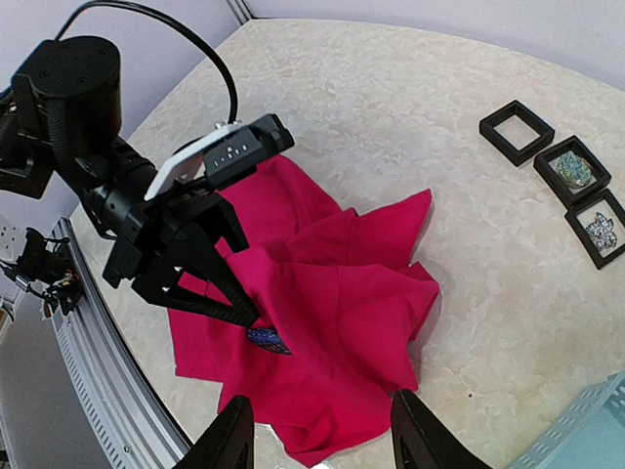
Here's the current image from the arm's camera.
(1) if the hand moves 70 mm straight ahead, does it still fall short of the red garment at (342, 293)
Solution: yes
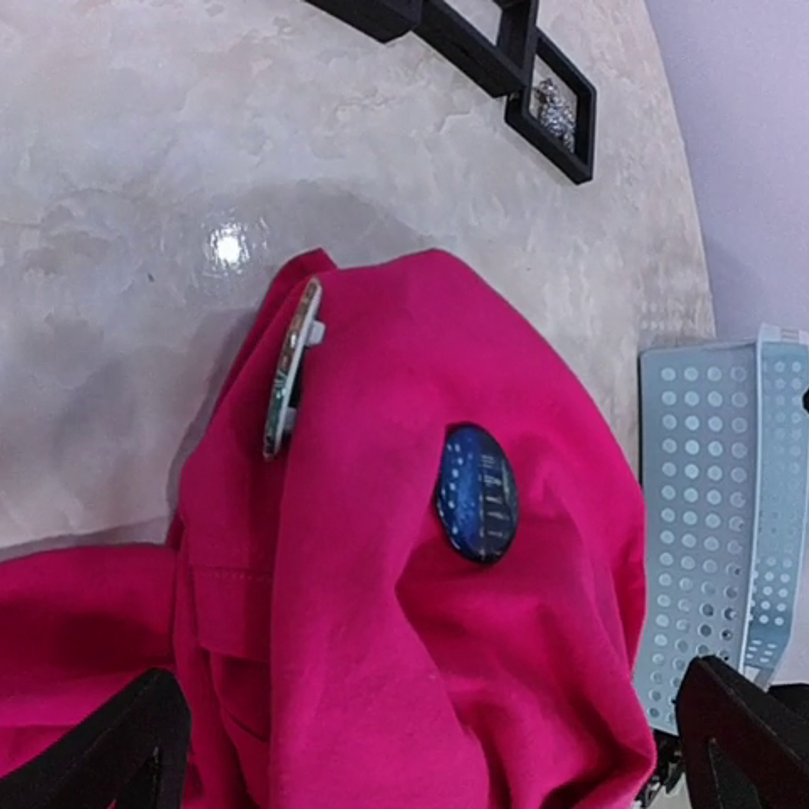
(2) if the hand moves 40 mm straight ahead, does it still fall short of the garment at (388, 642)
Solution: no
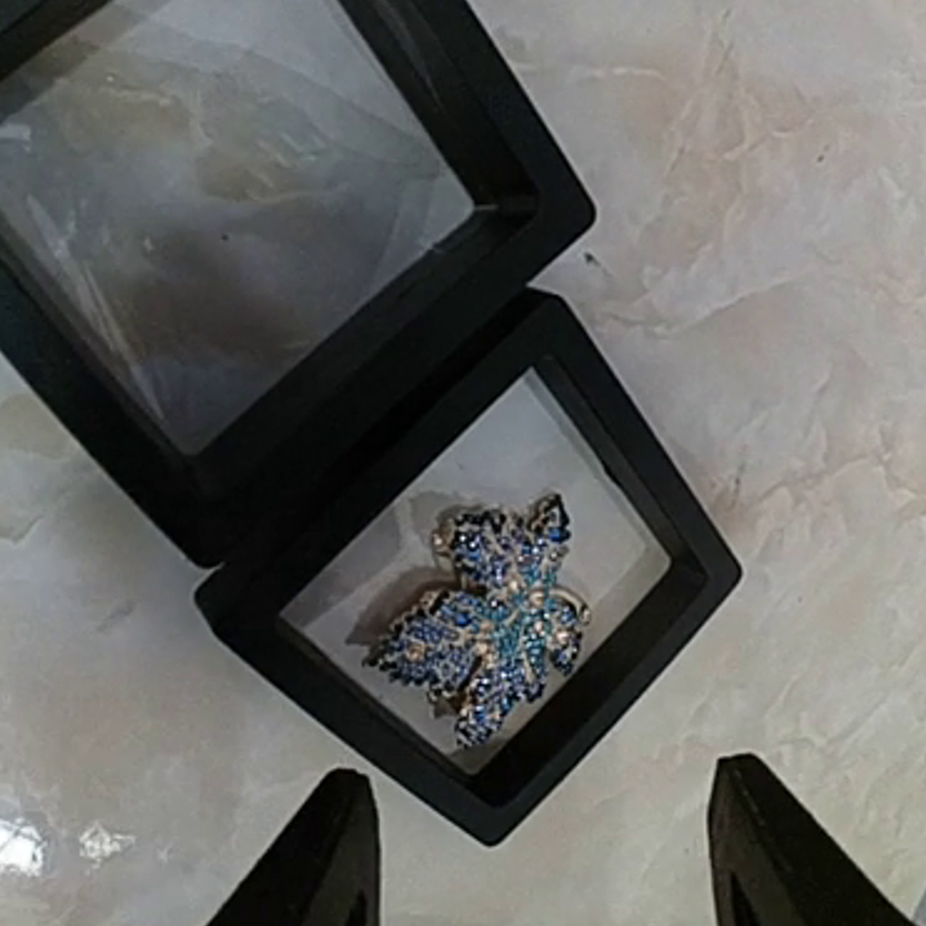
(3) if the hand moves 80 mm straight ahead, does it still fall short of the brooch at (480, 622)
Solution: no
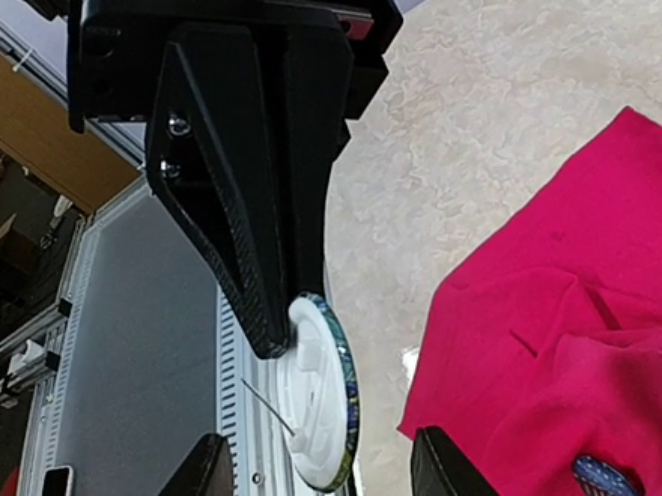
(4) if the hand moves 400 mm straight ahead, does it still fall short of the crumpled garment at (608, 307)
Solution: no
